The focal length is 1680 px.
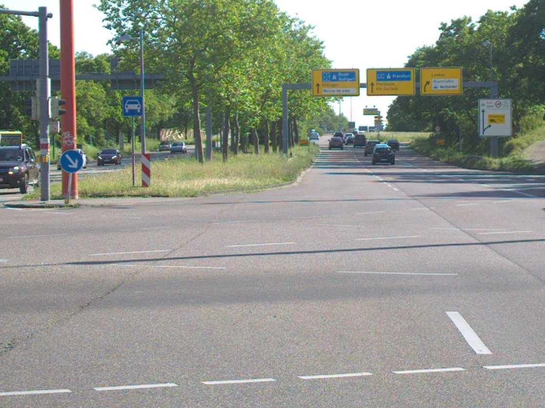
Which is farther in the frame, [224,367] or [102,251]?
[102,251]

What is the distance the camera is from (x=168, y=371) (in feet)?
38.6

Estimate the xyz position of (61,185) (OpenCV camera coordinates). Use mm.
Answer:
(-5854, -512, 46813)

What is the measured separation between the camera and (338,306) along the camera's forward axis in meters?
16.3

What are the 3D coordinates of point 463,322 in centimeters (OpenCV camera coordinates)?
(169, 104, 1482)

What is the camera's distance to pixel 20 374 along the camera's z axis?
11608mm

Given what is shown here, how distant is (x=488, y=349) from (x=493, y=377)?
1.53 m

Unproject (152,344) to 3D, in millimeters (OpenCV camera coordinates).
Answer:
(-919, 1074, 12928)

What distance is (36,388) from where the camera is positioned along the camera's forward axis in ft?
36.1

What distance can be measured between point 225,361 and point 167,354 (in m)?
0.56

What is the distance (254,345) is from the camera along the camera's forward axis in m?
13.2

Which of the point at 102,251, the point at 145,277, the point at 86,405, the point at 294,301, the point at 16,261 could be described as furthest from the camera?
the point at 102,251

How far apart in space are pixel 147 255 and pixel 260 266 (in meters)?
2.66

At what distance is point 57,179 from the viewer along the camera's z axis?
4668 cm

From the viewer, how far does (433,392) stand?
35.8 ft

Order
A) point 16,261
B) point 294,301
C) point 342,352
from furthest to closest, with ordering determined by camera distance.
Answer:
point 16,261 > point 294,301 > point 342,352

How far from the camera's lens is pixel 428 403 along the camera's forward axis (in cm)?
1035

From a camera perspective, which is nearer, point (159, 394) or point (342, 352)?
point (159, 394)

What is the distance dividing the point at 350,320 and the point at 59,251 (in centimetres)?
1022

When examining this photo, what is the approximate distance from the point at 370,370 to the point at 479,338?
2037mm

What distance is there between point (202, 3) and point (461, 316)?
65.4 meters

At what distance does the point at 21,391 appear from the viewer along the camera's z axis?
10921 millimetres

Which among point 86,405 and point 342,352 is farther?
point 342,352
